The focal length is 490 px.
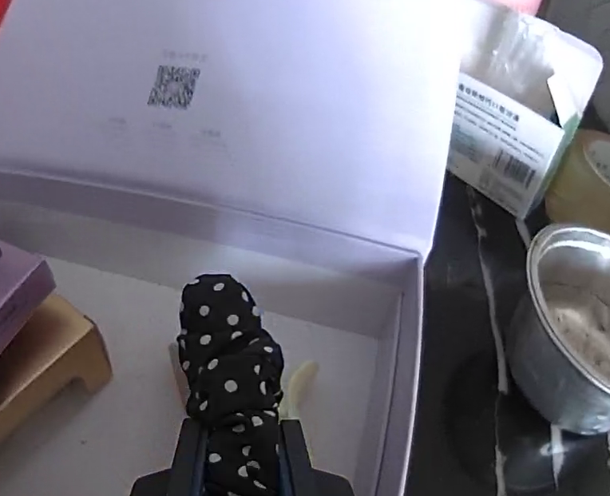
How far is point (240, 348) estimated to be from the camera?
12.5 cm

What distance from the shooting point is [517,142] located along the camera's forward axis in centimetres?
27.5

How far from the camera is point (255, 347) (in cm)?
12.6

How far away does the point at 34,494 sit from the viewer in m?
0.146

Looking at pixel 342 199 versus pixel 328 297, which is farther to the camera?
pixel 328 297

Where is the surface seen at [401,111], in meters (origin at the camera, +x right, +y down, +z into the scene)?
(0.038, -0.054, 0.186)

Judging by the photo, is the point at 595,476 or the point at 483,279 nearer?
the point at 595,476

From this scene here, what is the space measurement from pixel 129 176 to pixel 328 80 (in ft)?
0.291

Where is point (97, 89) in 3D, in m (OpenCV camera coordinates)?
(-0.088, -0.072, 0.194)

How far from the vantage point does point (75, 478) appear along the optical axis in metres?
0.154

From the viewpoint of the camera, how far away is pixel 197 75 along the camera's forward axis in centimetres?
19.2

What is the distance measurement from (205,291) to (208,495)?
0.060m

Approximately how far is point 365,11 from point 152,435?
0.636 feet

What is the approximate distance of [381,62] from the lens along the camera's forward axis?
0.621 ft

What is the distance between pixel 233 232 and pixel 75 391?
0.092m

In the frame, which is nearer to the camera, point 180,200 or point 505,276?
point 180,200

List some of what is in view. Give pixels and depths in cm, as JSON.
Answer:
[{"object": "polka-dot scrunchie", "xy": [231, 390], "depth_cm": 11.3}, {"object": "counter", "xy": [475, 398], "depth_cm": 20.6}]

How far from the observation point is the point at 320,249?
7.45 inches
